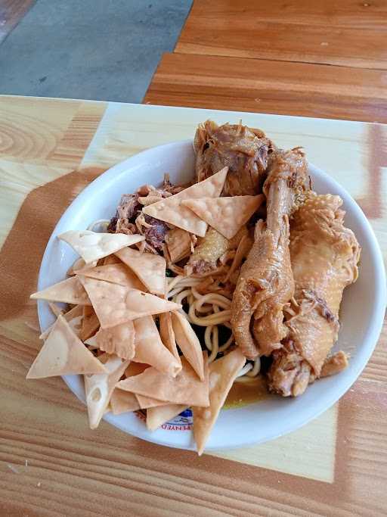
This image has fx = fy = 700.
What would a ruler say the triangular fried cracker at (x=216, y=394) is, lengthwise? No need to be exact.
62 mm

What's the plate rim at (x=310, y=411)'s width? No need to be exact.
197 mm

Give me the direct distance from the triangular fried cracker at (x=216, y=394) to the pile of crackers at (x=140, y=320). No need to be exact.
60 mm

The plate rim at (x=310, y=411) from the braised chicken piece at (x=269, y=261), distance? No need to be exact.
88 mm

